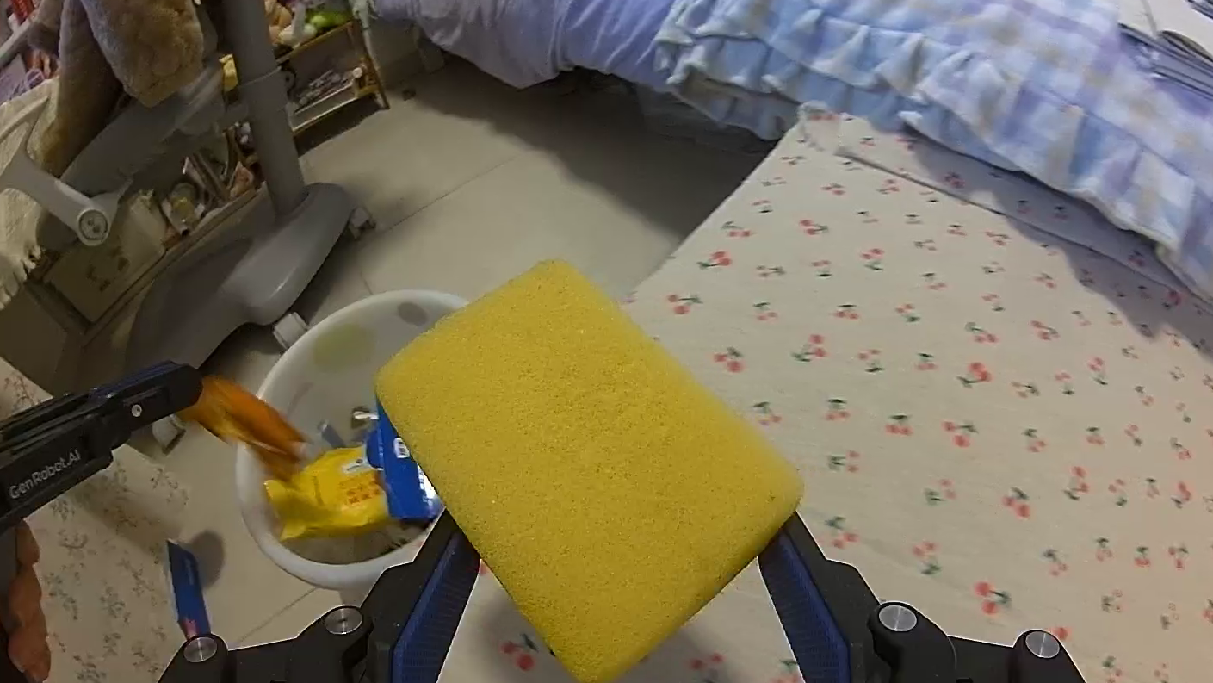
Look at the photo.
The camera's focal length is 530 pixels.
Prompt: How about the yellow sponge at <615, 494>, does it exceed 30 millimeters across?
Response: Yes

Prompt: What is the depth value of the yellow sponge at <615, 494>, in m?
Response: 0.098 meters

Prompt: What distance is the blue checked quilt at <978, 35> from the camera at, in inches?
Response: 9.7 inches

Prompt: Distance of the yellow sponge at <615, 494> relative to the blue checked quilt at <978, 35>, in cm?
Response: 38.7 centimeters

